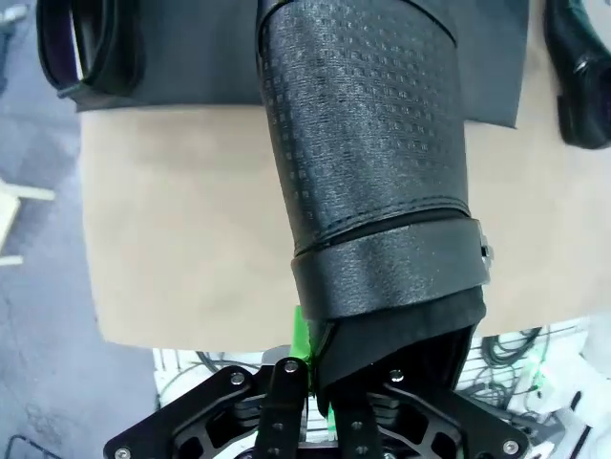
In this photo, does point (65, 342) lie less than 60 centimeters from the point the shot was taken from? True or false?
False.
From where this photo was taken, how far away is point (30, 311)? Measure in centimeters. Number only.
126.1
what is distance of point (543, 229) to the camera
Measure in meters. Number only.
0.430
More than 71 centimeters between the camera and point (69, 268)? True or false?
True.
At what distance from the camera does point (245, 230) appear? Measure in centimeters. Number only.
38.3
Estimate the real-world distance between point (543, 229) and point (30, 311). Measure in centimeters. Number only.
192.6
